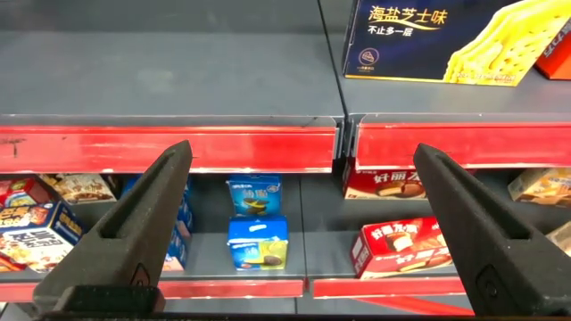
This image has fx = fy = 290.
camera depth of pixel 251,118 (cm):
24.1
camera depth of pixel 430,249 (cm):
49.1
camera depth of the red carton at 401,245 (cm):
49.2
camera depth of pixel 553,134 (cm):
24.9
camera depth of pixel 119,210 (cm):
8.3
camera depth of pixel 501,238 (cm):
7.8
depth at pixel 515,79 (cm):
26.3
pixel 271,243 depth from viewpoint (cm):
48.7
